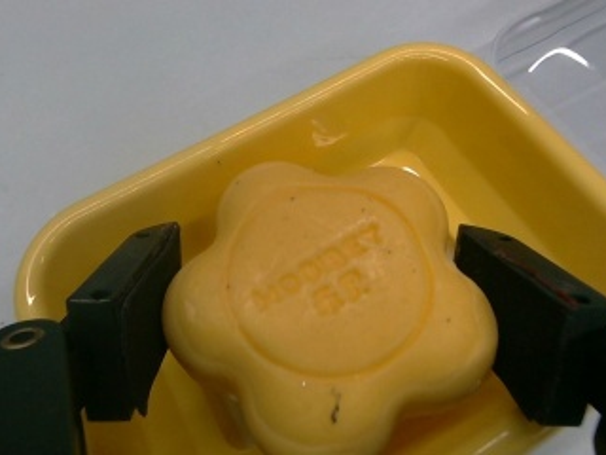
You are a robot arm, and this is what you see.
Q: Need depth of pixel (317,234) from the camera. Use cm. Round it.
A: ~8 cm
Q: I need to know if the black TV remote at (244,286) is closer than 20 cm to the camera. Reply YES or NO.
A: can't see any black TV remote
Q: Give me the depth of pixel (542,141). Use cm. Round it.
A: ~10 cm
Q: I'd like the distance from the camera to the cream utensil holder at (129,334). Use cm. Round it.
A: not in frame
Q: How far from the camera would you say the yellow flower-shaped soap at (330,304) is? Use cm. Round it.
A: ~8 cm
